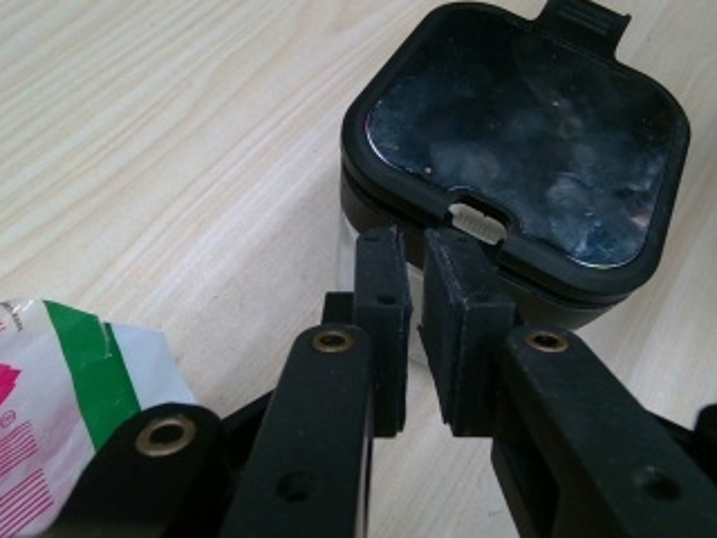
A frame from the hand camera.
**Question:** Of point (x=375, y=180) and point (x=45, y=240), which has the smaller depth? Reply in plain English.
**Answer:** Point (x=375, y=180), by the look of it.

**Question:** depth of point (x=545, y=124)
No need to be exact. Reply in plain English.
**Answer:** About 113 millimeters from the camera.

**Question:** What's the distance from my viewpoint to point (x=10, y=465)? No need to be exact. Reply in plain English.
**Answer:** Estimated at 106 millimeters.

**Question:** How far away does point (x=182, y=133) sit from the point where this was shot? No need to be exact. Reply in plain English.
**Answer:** I'd estimate 217 millimeters.

